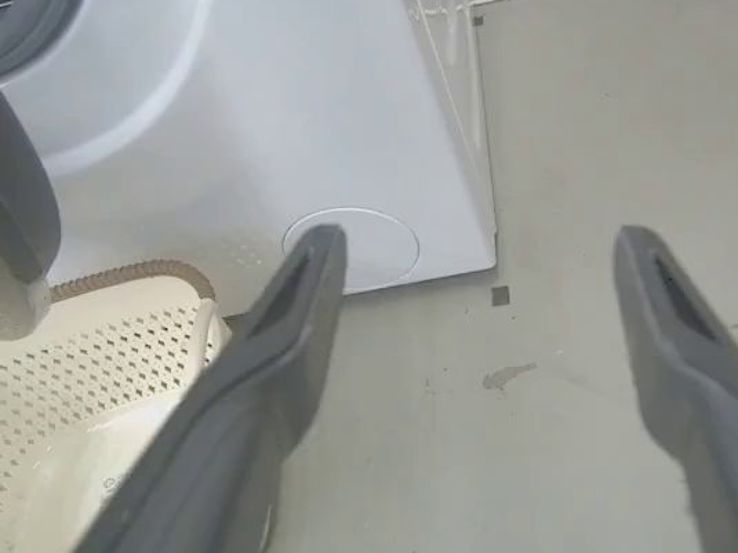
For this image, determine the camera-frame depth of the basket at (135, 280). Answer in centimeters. 56.4 cm
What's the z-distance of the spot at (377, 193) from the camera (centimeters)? 51.9 cm
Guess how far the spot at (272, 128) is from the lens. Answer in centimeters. 47.1 cm
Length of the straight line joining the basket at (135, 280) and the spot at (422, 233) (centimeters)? 22.9 cm
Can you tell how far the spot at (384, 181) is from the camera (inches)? 19.9 in
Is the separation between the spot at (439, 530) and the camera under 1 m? Yes
